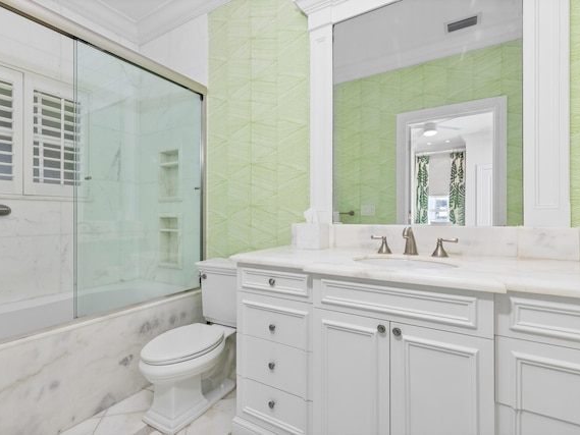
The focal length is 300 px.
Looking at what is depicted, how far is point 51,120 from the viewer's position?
211 centimetres

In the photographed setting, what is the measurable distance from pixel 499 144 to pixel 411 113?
0.43m

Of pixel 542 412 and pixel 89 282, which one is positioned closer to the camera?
pixel 542 412

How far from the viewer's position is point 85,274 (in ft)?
5.92

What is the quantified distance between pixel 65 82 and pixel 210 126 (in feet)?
3.64

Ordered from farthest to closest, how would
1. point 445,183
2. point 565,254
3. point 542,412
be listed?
1. point 445,183
2. point 565,254
3. point 542,412

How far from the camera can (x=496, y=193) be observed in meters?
1.32

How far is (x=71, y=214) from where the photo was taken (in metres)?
2.22

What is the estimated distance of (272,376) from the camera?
4.19 feet

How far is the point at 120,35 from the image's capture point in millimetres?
2534

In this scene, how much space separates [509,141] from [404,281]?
87 centimetres

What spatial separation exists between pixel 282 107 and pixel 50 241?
1.88 metres

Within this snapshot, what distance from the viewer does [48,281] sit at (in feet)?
6.80

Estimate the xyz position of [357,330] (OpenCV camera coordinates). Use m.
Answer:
(0.24, 0.40, 1.06)

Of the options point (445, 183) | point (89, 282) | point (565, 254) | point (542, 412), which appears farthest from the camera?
point (89, 282)

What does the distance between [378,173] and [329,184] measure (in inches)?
11.0

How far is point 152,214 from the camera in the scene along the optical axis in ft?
6.96

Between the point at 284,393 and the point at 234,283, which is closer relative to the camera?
the point at 284,393

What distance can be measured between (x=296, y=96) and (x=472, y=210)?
118cm

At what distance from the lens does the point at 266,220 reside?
1.98 meters

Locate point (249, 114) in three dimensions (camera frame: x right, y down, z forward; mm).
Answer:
(-280, -706, 2050)

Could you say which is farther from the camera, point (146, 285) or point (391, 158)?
point (146, 285)

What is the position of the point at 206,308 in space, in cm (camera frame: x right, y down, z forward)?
(-53, 58, 189)
